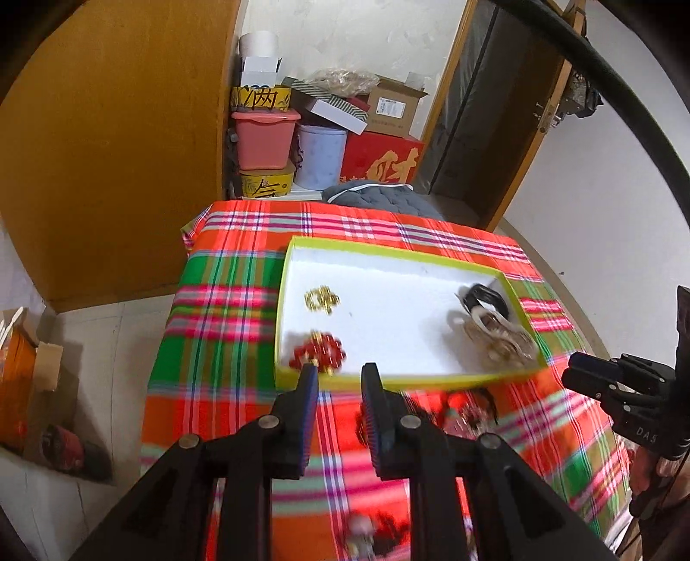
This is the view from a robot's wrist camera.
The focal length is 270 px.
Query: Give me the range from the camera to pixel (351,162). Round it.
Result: Roughly 1.00 m from the viewpoint.
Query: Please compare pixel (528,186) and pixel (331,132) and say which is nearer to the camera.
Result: The closer one is pixel (331,132).
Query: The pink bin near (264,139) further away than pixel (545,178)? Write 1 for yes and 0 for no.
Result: 0
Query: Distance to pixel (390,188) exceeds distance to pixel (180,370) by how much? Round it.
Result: 0.78 m more distance.
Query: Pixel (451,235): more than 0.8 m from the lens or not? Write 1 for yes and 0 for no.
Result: 0
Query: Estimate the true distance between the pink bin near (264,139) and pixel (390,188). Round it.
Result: About 0.51 m.
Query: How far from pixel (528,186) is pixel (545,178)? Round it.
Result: 0.17 m or so.
